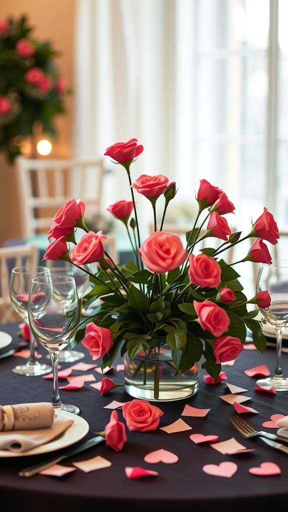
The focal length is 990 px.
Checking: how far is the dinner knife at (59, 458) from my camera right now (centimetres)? 142.7 cm
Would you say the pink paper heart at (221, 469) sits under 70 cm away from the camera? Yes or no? no
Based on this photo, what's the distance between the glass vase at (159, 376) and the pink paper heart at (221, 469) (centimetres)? 26.4 cm
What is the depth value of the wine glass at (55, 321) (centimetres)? 155.8 cm
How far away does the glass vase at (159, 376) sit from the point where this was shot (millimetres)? 1631 mm
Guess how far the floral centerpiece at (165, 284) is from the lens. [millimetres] 1719 mm
